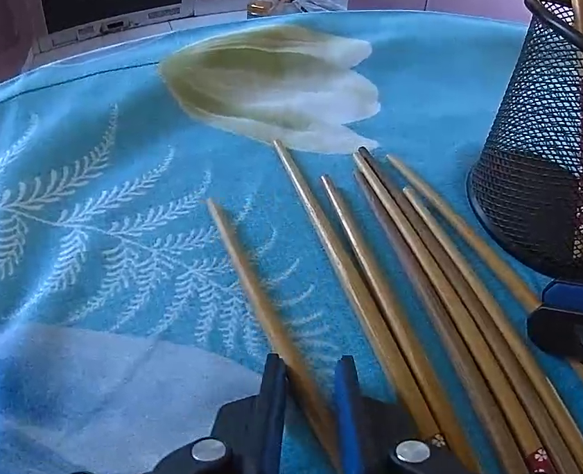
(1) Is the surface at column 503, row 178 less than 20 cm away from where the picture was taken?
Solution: Yes
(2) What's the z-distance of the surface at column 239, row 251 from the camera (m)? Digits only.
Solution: 0.154
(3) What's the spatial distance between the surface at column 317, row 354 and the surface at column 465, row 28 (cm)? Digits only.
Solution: 29.8
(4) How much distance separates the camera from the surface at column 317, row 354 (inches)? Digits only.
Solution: 5.1
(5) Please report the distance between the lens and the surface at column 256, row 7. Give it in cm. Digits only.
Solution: 163.1
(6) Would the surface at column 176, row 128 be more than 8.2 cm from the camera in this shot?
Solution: Yes
